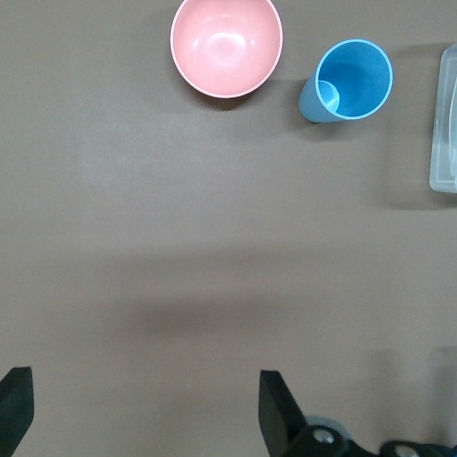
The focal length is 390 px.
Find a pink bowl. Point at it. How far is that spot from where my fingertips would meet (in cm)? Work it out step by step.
Where the fingertips would meet: at (149, 378), depth ≈ 16.4 cm
Pink bowl: at (227, 39), depth ≈ 49.7 cm
Forward = object depth − fingertip depth = 49.7 − 16.4 = 33.3 cm
Right of the fingertips ≈ 7.8 cm
Down from the fingertips ≈ -31.7 cm
Distance = √(forward² + right² + down²) = √(33.3² + 7.8² + (-31.7)²) = 46.6 cm
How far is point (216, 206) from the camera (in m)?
0.537
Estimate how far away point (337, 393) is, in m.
0.568
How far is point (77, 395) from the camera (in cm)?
57.5
